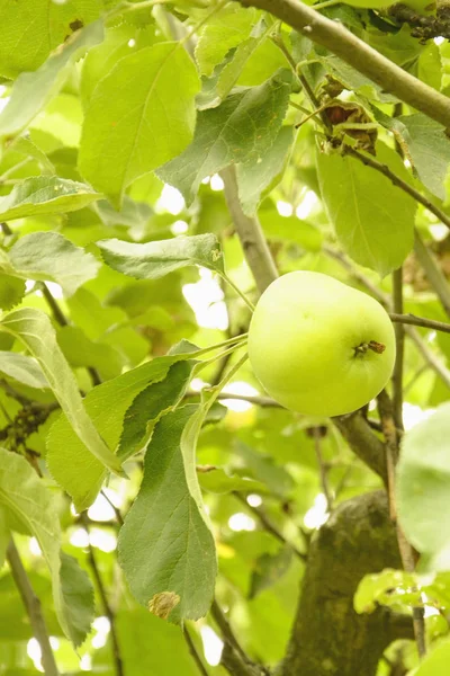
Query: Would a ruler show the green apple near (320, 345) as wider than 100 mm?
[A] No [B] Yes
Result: [A]
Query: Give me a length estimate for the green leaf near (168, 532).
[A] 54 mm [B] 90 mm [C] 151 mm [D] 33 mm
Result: [B]
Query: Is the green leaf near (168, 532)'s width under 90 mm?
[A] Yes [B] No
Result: [A]
